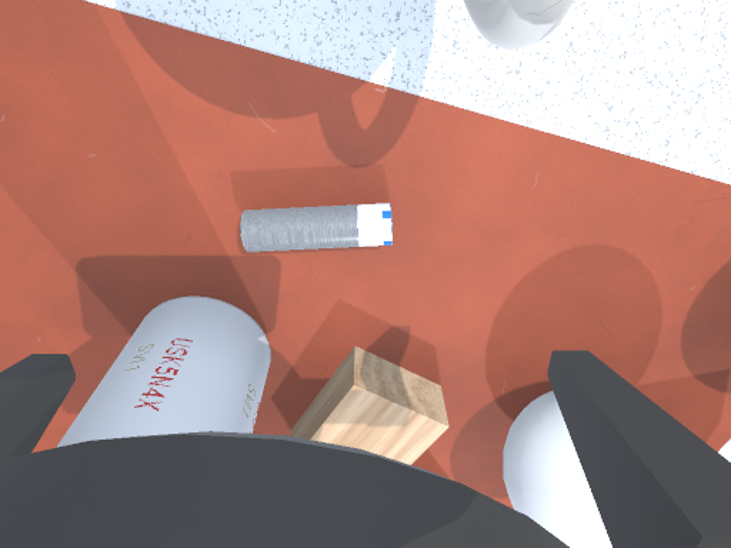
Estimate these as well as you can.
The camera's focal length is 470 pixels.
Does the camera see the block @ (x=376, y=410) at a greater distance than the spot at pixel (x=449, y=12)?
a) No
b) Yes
b
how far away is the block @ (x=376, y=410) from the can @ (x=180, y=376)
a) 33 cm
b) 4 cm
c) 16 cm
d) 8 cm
d
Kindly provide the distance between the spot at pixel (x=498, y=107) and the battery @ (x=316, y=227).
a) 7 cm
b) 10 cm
a
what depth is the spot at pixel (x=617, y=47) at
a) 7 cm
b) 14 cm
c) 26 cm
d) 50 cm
b
